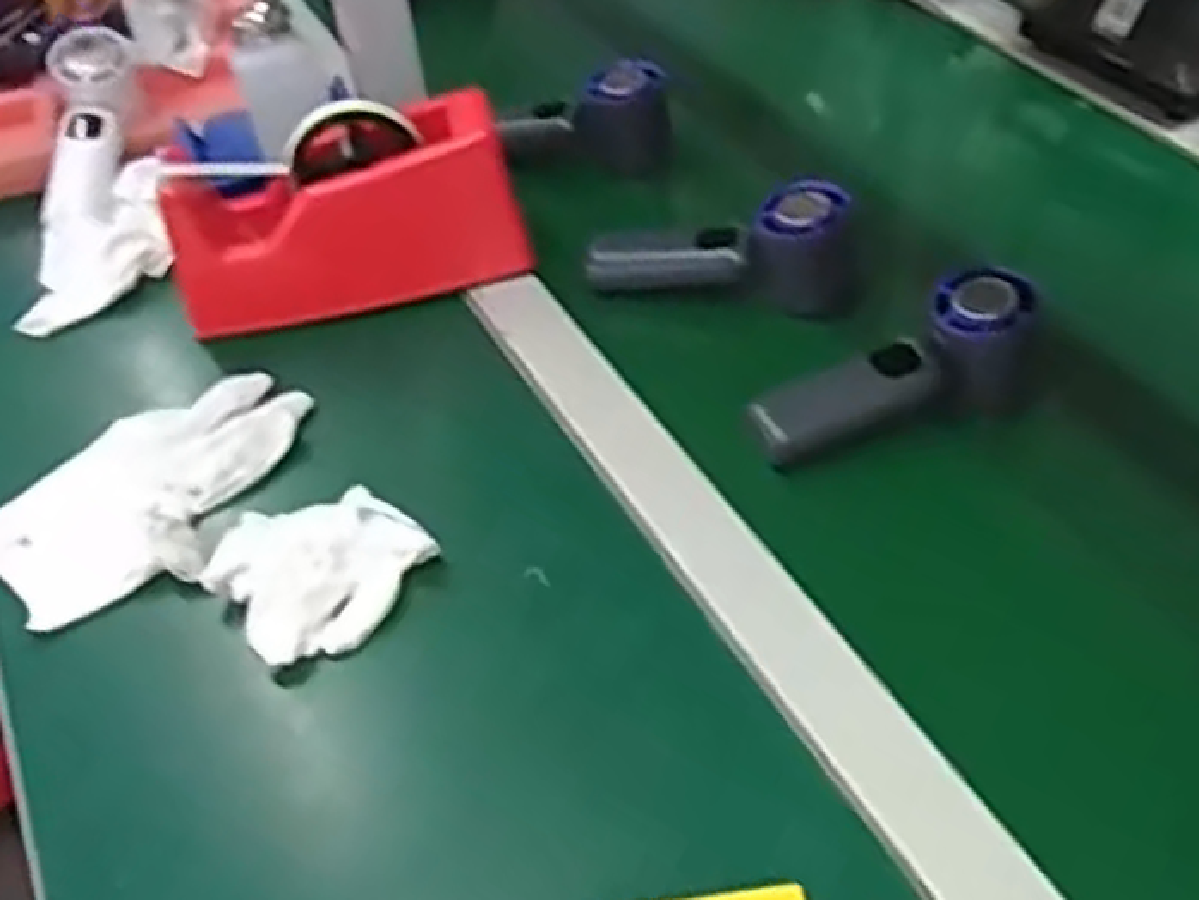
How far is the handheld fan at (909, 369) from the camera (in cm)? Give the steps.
Edge pixels: (770, 464), (1037, 295)
True span ≈ 16.2 cm
Span in the image = √((1037 − 770)² + (464 − 295)²) = 316 px
Focal length ≈ 1240 px
Depth = focal length × true span ÷ span in the image = 1240 × 16.2 ÷ 316 = 63.6 cm
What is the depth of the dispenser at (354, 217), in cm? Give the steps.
Edge pixels: (173, 272), (508, 173)
True span ≈ 20.6 cm
Span in the image = √((508 − 173)² + (272 − 173)²) = 349 px
Depth = focal length × true span ÷ span in the image = 1240 × 20.6 ÷ 349 = 73.2 cm
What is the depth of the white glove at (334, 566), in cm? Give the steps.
Edge pixels: (399, 508), (261, 659)
True span ≈ 9.7 cm
Span in the image = √((399 − 261)² + (659 − 508)²) = 205 px
Depth = focal length × true span ÷ span in the image = 1240 × 9.7 ÷ 205 = 58.7 cm
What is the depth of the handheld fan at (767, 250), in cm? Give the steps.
Edge pixels: (585, 252), (853, 252)
True span ≈ 15.3 cm
Span in the image = 853 − 585 = 268 px
Depth = focal length × true span ÷ span in the image = 1240 × 15.3 ÷ 268 = 70.8 cm
